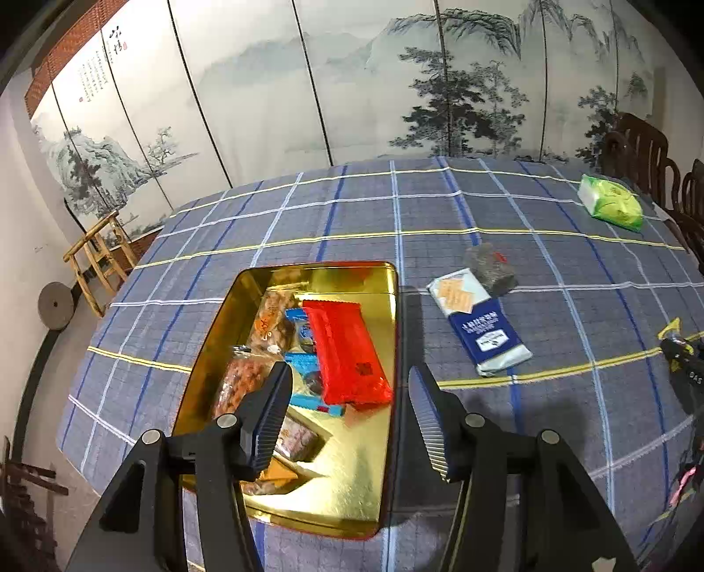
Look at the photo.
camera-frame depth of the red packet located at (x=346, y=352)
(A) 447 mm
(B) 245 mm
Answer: (B) 245 mm
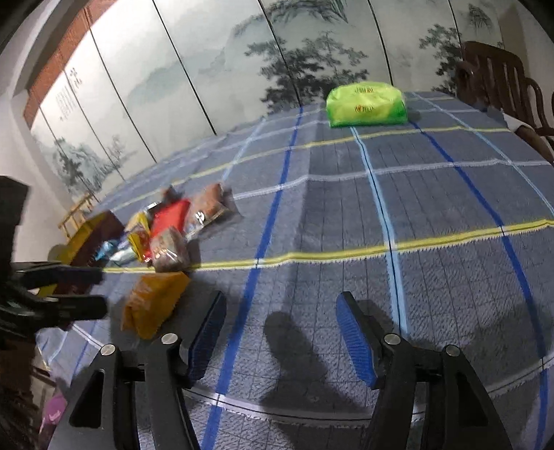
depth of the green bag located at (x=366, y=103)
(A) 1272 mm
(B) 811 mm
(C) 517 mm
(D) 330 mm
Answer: (D) 330 mm
